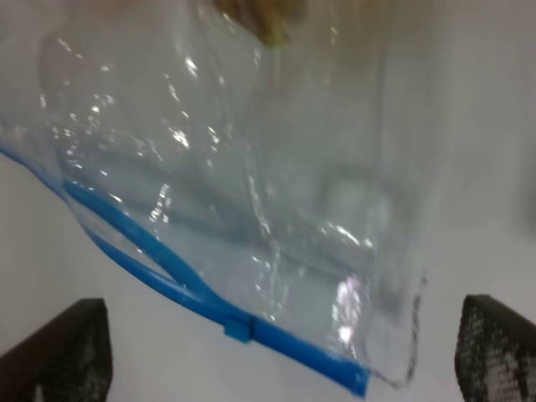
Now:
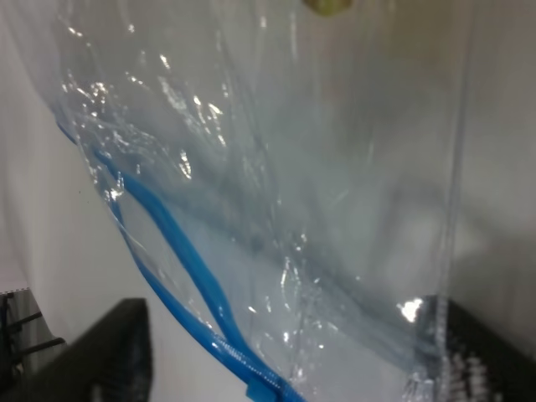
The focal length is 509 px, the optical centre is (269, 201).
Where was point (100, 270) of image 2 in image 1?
[33, 278]
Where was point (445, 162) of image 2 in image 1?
[360, 149]
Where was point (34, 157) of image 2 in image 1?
out of view
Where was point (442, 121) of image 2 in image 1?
[357, 122]
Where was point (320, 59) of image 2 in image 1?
[264, 79]
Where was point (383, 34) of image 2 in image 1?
[313, 62]
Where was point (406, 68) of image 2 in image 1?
[330, 86]
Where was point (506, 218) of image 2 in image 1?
[401, 183]
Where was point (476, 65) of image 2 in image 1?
[378, 84]
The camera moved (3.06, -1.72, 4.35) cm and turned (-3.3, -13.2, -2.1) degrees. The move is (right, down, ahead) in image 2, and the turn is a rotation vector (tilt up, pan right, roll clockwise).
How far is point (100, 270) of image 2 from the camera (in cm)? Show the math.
Same point in image 1: (33, 278)
Lens distortion: small
With the camera's turn undone = (33, 278) rotated by (3.3, 13.2, 2.1) degrees = (163, 238)
Shift in x = 163 − 100 = 63 px
Pixels from centre = 163 − 269 = -106 px
Depth = (focal length × move right − pixels from centre × move ahead) ÷ shift = (509 × 3.06 − (-106) × 4.35) ÷ 63 = (1557.54 − (-461.1)) ÷ 63 = 2018.64 ÷ 63 = 32.0 cm
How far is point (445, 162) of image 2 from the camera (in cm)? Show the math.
Same point in image 1: (360, 149)
Lens distortion: small
With the camera's turn undone = (360, 149) rotated by (3.3, 13.2, 2.1) degrees = (493, 120)
Shift in x = 493 − 445 = 48 px
Pixels from centre = 493 − 269 = 224 px
Depth = (focal length × move right − pixels from centre × move ahead) ÷ shift = (509 × 3.06 − 224 × 4.35) ÷ 48 = (1557.54 − 974.4) ÷ 48 = 583.14 ÷ 48 = 12.1 cm
